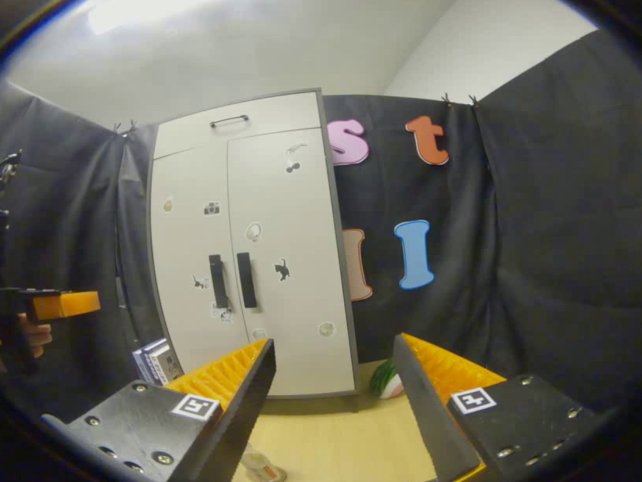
The depth of the point at (373, 223) is 924mm.
Given the point at (403, 89) and the point at (539, 186), the farther one from the lens is the point at (403, 89).
Seen from the camera, the point at (191, 339) lies at a depth of 551mm.
